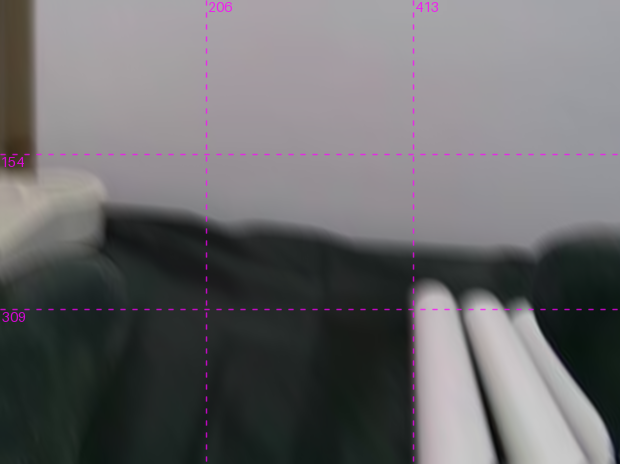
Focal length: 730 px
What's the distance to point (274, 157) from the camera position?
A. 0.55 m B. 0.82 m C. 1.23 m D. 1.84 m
A
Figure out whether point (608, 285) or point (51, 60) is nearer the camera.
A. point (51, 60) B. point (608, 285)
B
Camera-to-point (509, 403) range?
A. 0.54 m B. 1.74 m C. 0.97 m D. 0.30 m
D
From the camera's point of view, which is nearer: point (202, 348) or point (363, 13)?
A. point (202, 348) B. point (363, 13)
A
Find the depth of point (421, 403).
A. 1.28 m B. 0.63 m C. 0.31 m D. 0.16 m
C
